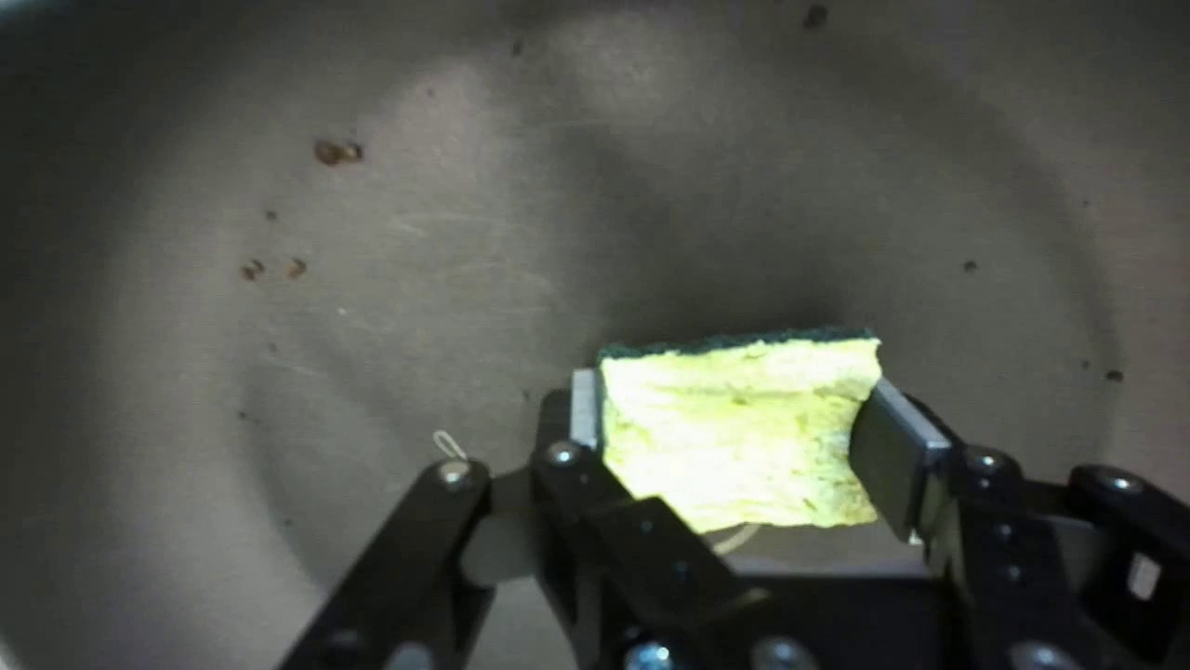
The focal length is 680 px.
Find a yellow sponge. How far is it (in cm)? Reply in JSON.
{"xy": [744, 429], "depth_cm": 15.6}
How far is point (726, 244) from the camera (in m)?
0.158
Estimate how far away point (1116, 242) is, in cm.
15.0
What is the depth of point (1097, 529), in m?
0.112
